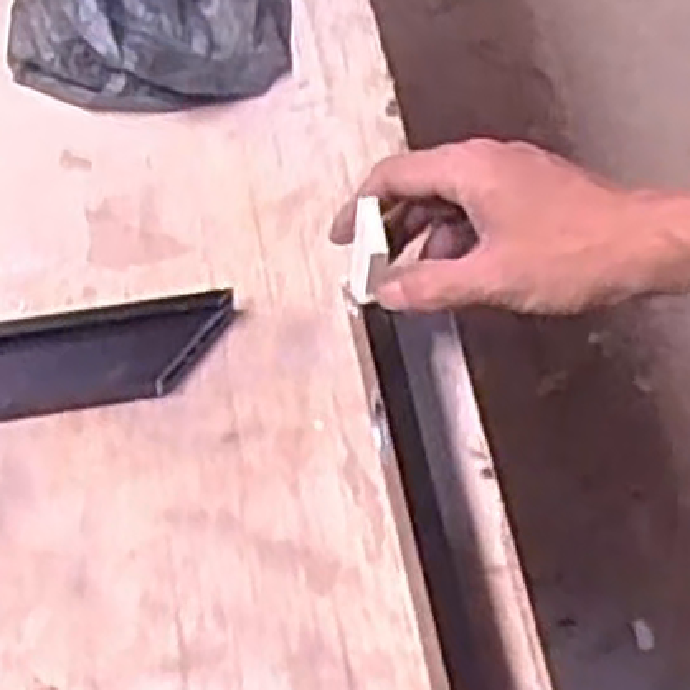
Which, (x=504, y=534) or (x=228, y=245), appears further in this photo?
(x=228, y=245)

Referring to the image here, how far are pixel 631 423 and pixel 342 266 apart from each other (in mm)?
958

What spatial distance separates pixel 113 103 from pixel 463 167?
0.238 meters

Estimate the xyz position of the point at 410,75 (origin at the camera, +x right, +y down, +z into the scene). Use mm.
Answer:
(102, -424, 2007)

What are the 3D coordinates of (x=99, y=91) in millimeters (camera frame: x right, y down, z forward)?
(-138, -143, 711)

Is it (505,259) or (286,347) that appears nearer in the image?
(505,259)

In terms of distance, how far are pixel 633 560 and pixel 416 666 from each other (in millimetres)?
965

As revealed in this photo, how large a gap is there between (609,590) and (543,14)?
869mm

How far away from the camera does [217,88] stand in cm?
70.4

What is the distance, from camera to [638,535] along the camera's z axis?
1.486 meters

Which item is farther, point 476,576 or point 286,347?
point 286,347

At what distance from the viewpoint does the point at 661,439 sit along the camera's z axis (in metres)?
1.536

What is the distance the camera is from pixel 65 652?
0.555m

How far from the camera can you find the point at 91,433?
2.007 ft

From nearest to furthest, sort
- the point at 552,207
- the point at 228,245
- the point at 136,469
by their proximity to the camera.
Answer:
the point at 552,207 → the point at 136,469 → the point at 228,245

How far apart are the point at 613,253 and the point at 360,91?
0.823ft

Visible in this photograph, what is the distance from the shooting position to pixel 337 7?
760mm

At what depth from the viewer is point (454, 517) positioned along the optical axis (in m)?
0.597

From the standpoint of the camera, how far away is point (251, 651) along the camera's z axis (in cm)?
55.7

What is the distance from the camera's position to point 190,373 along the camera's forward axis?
632 millimetres

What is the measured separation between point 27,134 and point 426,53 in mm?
1390

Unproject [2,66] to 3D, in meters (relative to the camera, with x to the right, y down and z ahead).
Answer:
(-0.199, -0.162, 0.730)

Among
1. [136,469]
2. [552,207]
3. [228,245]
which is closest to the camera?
[552,207]
